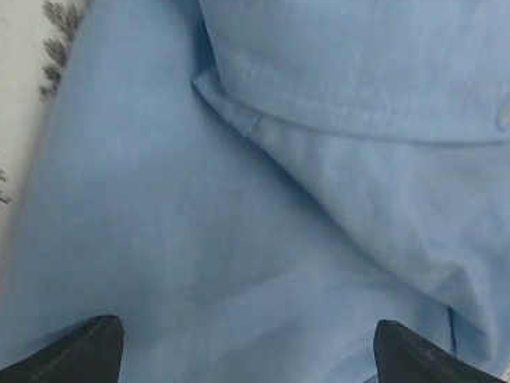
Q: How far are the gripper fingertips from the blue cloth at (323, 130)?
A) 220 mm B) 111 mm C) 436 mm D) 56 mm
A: D
